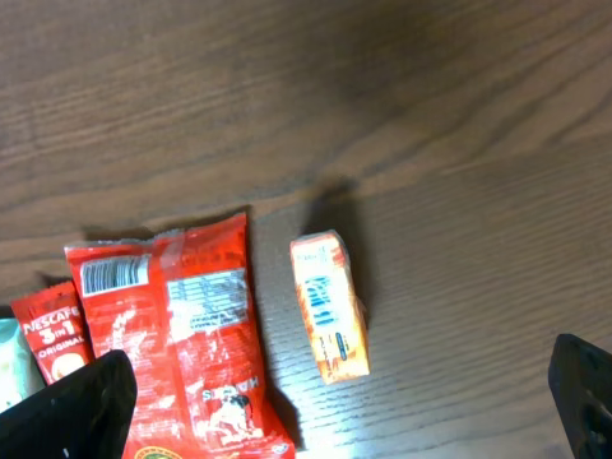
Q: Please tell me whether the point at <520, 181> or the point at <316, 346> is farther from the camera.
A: The point at <520, 181>
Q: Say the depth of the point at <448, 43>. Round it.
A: 10 in
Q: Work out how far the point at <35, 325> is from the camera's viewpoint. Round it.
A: 10 in
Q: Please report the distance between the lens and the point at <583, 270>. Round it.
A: 10 in
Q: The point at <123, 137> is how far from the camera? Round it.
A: 11 in
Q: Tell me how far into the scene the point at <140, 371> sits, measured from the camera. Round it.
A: 9 in
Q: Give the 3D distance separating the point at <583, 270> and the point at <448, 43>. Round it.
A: 6 in
